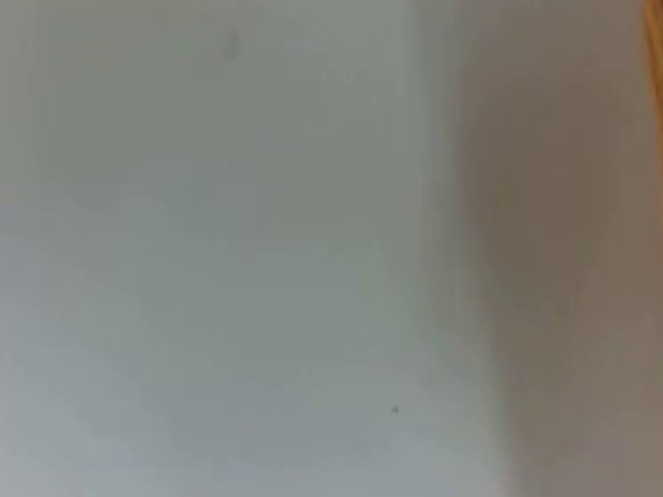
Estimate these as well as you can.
Judging from the image, how far is the point at [444, 222] from the point at [592, 118] (cm)? Leave out the unit.
Answer:
3.3
depth of the point at [74, 476]
I need it in cm. Leave out the unit.
Answer:
20.7
Please compute the straight-line distance between the point at [433, 167] and the point at [67, 295]. I need it in cm. Leave out the unit.
Answer:
7.3
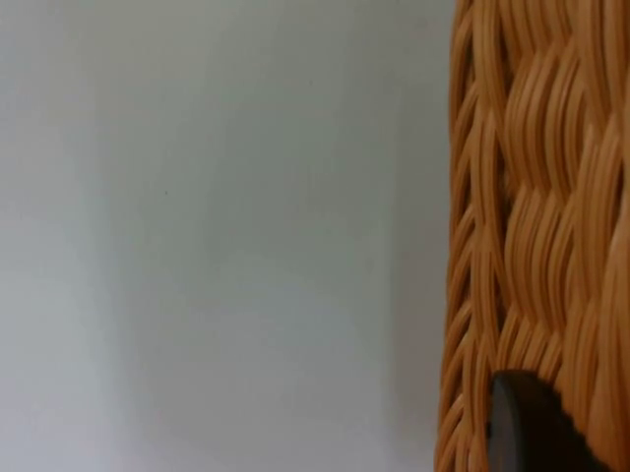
Judging from the image, how far is the point at [79, 21] from the point at [192, 19] (cm)? Leave out the unit.
Answer:
3.9
depth of the point at [283, 82]
I need it in cm. Leave out the unit.
Answer:
24.7
Please compute the straight-line distance between the point at [260, 313] and the point at [383, 416]. I need it in cm. Leave out the unit.
Answer:
8.5
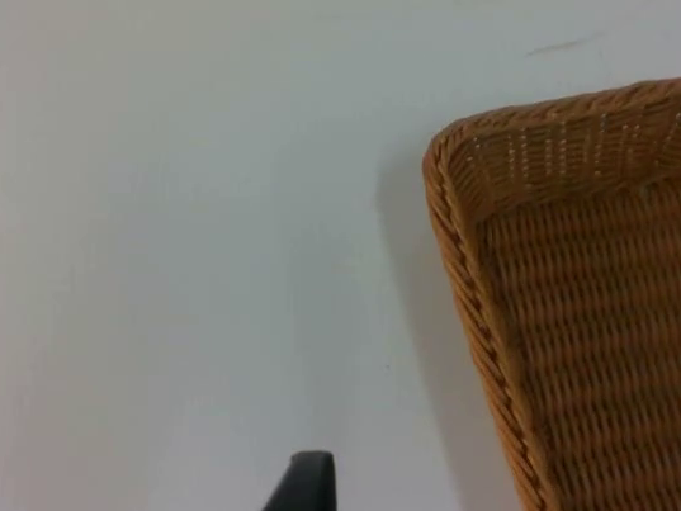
Judging from the image, how far is the point at [359, 459] from the point at [162, 123] (cm)? Leave out the unit.
Answer:
25.7
depth of the point at [162, 123]
I need it in cm. Leave out the unit.
Answer:
52.0
Please compute the straight-line distance between the point at [378, 155] and the point at [630, 0]. I need it in cm. Leave out the unit.
Answer:
22.5
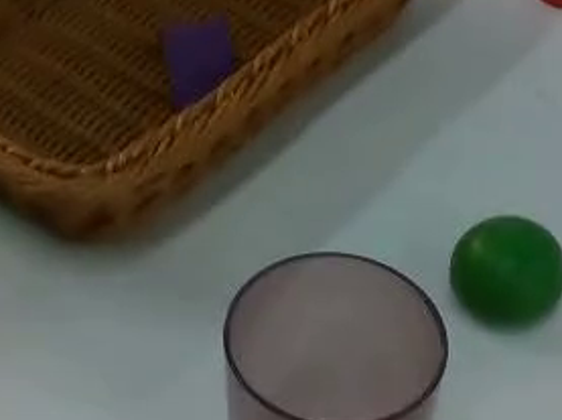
Judging from the image, how far is the point at [244, 356] from the point at [315, 358] (cm)? Leave out the unit.
Answer:
3.9
depth of the point at [266, 155]
I need it in cm. Leave out the unit.
Answer:
58.2
Please compute the straight-line distance between the point at [356, 76] and the point at [453, 147]. I need it in cm. Leave out the unit.
Answer:
6.6
